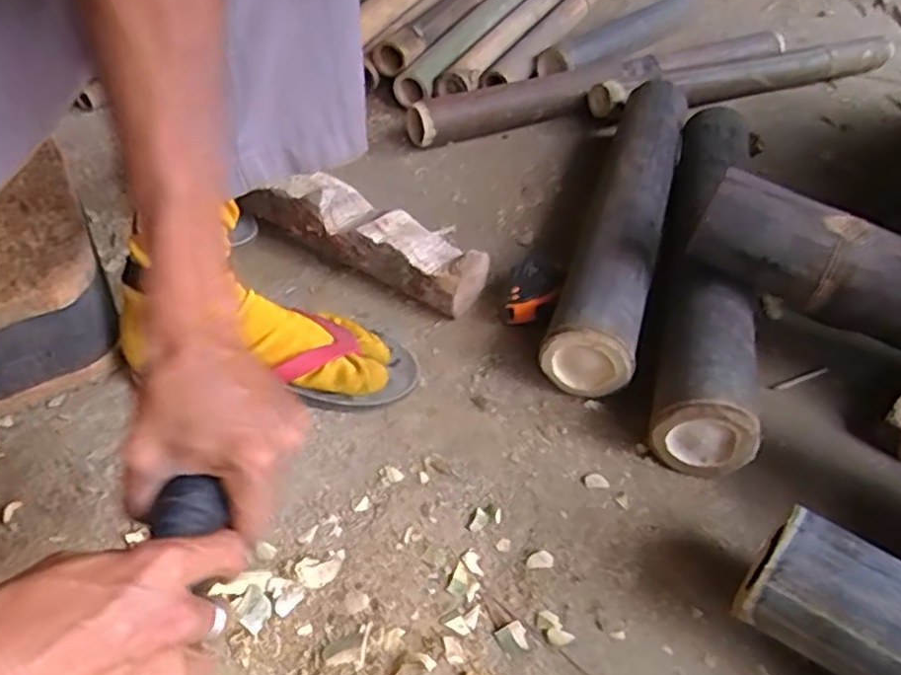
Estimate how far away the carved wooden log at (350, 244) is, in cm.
68.7
